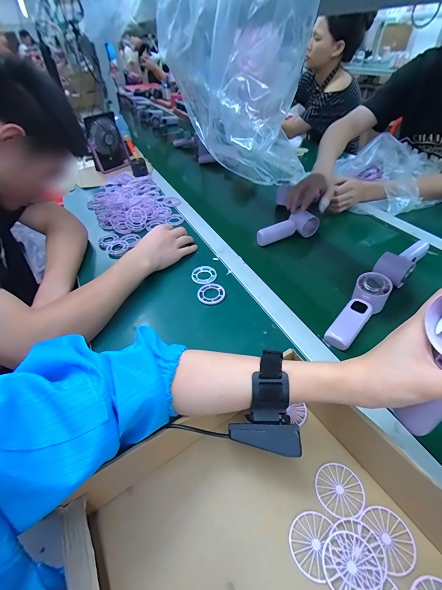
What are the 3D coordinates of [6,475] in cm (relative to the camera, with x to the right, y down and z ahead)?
(-13.8, 11.6, 17.8)

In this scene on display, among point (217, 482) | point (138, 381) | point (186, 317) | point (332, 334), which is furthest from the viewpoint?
point (186, 317)

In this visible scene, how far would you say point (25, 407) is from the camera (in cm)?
21.8

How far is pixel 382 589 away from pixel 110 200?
88.1 cm

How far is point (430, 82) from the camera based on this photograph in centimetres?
81.4

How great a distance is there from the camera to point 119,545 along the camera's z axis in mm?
278

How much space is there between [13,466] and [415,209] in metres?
0.95

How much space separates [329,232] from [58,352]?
32.02 inches

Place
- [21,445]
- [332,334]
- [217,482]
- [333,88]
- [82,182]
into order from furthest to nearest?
[333,88] → [82,182] → [332,334] → [217,482] → [21,445]

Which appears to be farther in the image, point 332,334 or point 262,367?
point 332,334

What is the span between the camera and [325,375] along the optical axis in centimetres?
25.8

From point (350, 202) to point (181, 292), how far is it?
0.56 metres

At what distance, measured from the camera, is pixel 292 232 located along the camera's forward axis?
69.0cm

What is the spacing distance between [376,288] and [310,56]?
1210 mm

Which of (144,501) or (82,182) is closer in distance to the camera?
(144,501)

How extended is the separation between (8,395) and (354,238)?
2.971 ft

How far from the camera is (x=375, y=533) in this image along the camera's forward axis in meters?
0.27

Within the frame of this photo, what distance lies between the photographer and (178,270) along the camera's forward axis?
1.981 feet

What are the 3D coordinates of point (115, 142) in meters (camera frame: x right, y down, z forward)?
(-0.400, -0.580, 1.053)

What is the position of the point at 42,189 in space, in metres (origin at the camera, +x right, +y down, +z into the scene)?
(-0.406, -0.240, 0.629)

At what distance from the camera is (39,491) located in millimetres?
189

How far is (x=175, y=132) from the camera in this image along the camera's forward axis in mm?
1881

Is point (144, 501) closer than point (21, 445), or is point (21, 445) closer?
point (21, 445)
